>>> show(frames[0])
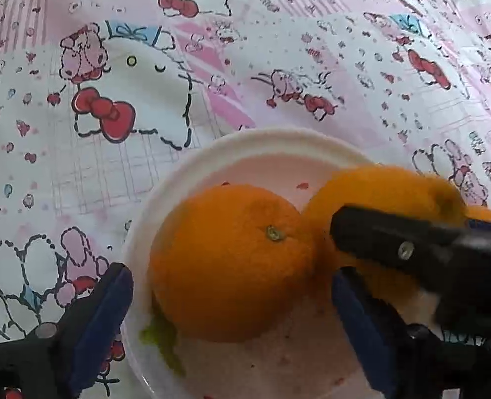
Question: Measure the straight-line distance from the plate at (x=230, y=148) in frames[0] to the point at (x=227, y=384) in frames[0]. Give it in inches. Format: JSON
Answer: {"result_in": 5.5}

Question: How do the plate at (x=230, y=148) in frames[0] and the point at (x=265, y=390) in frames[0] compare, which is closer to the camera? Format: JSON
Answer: {"result": "point at (x=265, y=390) in frames[0]"}

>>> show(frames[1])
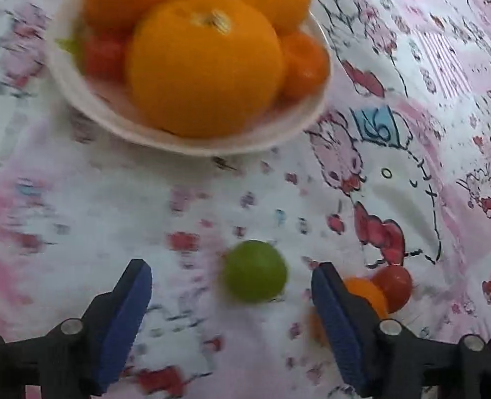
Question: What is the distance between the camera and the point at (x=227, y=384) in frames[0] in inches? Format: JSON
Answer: {"result_in": 5.8}

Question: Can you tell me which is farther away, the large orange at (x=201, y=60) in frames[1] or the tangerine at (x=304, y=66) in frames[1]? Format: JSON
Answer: {"result": "tangerine"}

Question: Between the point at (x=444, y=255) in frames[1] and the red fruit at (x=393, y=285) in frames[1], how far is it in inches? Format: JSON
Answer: {"result_in": 3.4}

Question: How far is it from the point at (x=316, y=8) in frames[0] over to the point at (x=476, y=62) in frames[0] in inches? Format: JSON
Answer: {"result_in": 10.4}

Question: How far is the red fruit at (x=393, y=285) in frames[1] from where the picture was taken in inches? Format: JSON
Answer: {"result_in": 6.8}

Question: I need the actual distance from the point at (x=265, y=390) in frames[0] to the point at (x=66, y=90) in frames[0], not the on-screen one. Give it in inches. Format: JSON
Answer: {"result_in": 9.5}

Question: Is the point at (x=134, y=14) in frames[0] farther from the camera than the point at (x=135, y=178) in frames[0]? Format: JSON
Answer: {"result": true}

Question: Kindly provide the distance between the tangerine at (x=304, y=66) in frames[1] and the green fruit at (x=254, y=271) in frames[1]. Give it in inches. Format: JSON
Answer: {"result_in": 4.7}

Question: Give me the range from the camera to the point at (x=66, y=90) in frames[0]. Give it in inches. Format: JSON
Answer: {"result_in": 7.5}

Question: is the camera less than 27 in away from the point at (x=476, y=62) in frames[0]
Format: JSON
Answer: {"result": true}

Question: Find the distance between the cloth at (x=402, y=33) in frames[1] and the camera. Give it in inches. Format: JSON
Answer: {"result_in": 10.8}

